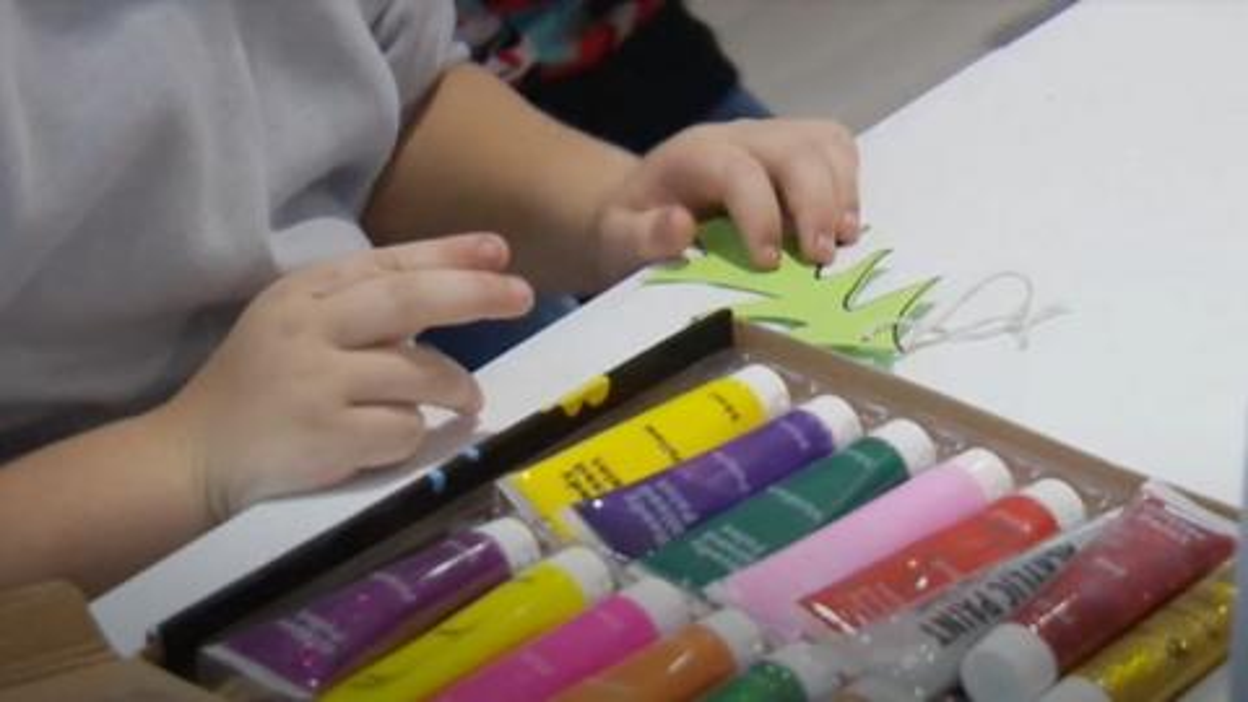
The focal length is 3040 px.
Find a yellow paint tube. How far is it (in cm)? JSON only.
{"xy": [648, 443], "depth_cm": 90.8}
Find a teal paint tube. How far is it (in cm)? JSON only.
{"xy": [794, 505], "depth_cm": 87.1}
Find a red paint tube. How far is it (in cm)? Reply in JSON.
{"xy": [945, 557], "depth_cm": 84.3}
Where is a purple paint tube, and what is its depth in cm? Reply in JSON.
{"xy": [713, 479], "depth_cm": 88.8}
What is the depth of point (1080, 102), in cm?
110.5
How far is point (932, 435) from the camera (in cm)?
89.7
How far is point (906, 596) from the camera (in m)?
0.831
